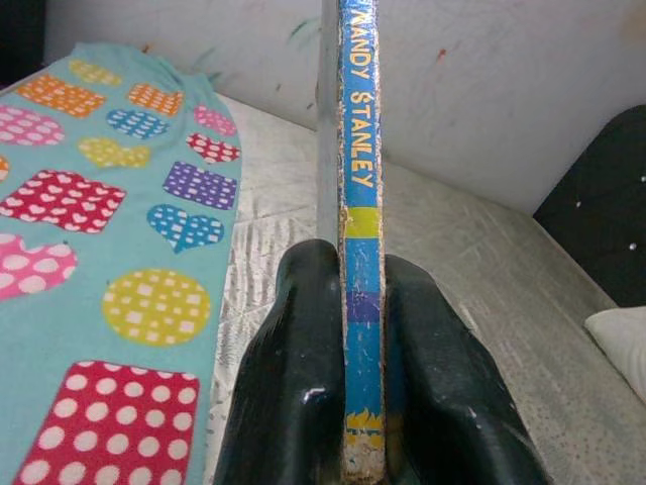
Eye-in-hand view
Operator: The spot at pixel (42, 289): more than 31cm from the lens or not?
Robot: Yes
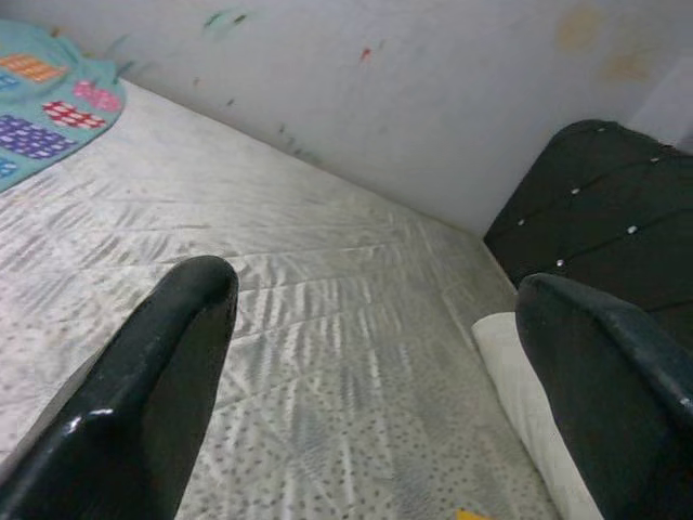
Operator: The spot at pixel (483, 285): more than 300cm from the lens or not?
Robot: No
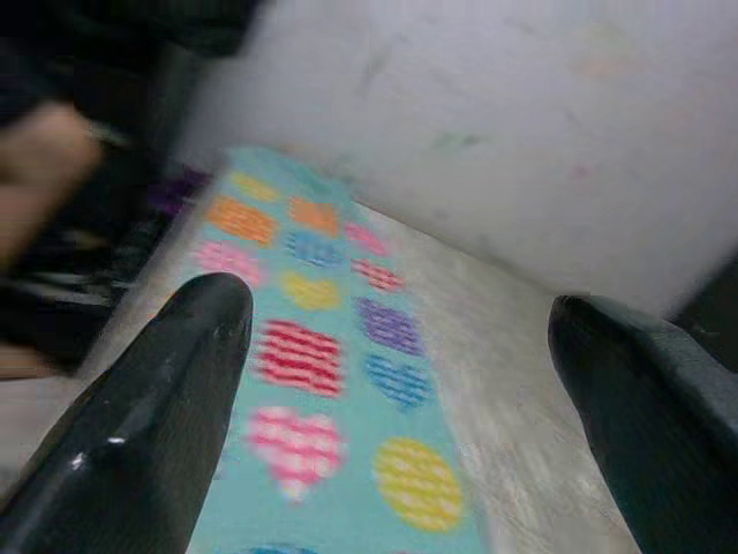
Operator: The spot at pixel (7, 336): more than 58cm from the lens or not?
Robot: Yes
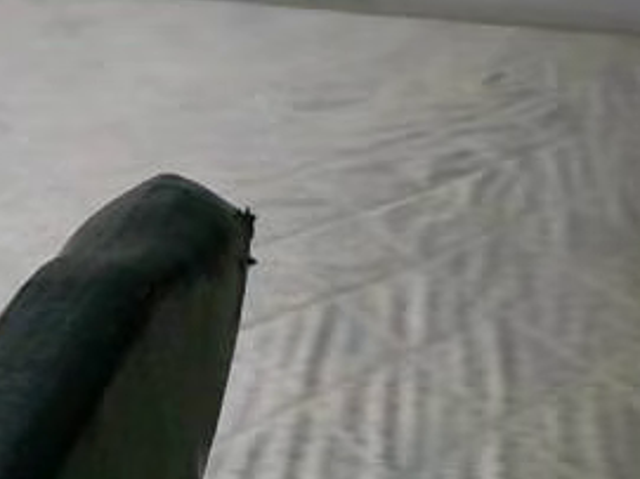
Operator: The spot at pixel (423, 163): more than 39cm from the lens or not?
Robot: Yes
